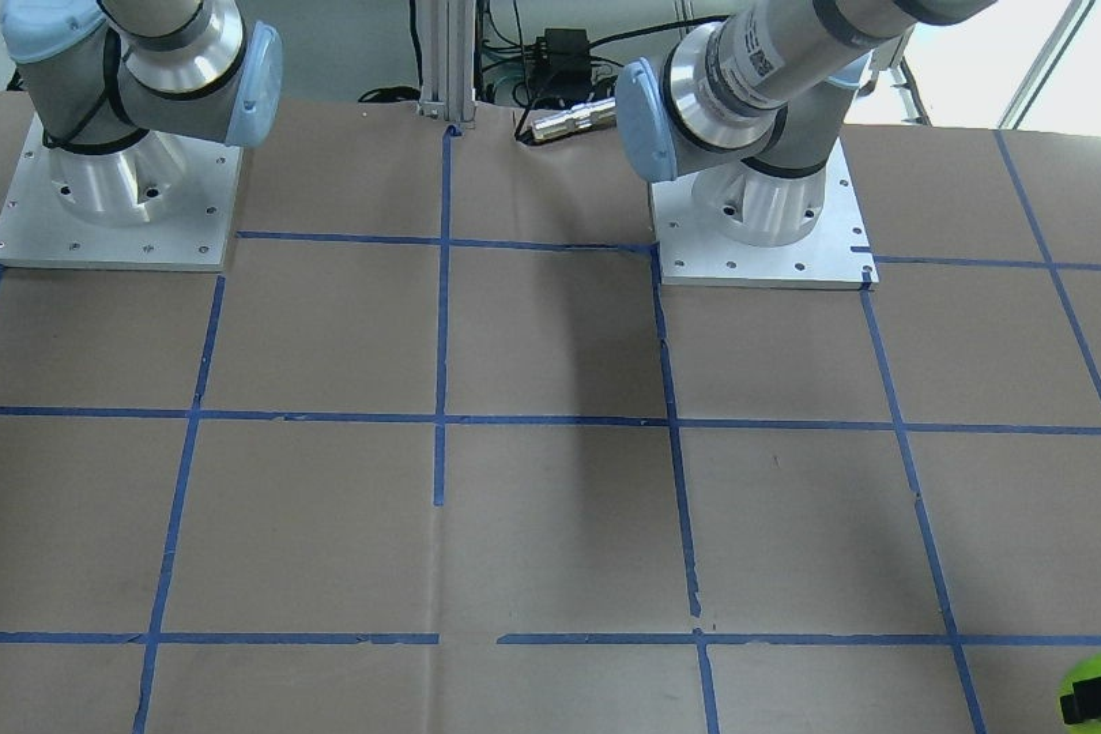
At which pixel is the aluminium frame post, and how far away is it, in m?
(445, 27), 1.092 m
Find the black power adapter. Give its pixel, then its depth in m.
(566, 49), 2.249 m
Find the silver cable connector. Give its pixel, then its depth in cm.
(583, 117), 117.6 cm
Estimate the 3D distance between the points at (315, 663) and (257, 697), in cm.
5.6
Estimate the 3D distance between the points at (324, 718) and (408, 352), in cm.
39.8
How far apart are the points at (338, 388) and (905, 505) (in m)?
0.586
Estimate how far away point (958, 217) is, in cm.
115.2
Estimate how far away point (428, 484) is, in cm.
93.4
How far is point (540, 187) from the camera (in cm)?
114.1
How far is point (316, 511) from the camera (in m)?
0.911
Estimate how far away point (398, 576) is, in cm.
87.9
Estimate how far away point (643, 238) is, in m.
1.104
